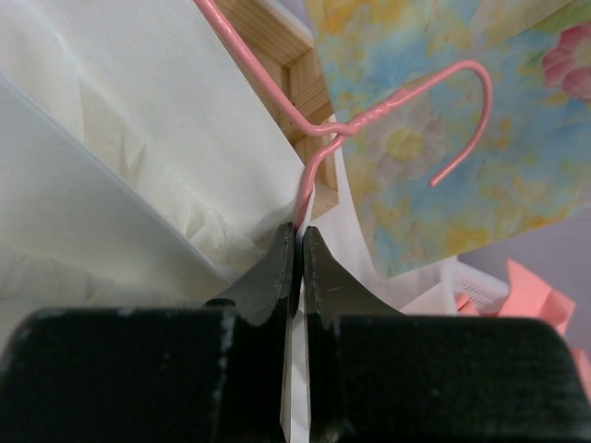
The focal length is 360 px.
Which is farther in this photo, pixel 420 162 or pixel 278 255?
pixel 420 162

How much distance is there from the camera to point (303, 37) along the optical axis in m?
0.394

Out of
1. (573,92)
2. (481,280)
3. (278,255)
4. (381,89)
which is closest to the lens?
(278,255)

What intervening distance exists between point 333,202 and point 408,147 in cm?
11.6

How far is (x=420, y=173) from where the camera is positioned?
0.637ft

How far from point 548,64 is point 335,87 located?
0.113 m

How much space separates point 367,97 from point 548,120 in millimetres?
97

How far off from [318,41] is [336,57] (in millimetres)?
19

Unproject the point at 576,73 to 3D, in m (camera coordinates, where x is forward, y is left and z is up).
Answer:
(0.162, -0.122, 0.064)

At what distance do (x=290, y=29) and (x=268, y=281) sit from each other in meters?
0.365

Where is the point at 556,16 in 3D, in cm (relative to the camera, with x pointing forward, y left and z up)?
(18.1, -12.5, 9.9)

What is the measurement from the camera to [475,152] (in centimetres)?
18.1

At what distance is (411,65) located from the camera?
215 mm

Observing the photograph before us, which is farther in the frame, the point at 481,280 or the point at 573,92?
the point at 481,280

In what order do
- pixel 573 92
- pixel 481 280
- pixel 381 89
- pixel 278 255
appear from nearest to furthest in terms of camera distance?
pixel 278 255 < pixel 573 92 < pixel 381 89 < pixel 481 280

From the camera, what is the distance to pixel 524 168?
0.166 meters

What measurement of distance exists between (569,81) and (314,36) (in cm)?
14.9

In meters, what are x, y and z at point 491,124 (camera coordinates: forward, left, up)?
(0.180, -0.094, 0.047)

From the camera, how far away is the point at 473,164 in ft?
0.591

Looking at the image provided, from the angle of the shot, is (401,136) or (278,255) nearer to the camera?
(278,255)

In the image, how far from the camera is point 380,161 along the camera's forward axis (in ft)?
0.685

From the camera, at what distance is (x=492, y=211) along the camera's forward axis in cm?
17.3

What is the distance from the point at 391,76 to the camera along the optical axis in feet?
0.719
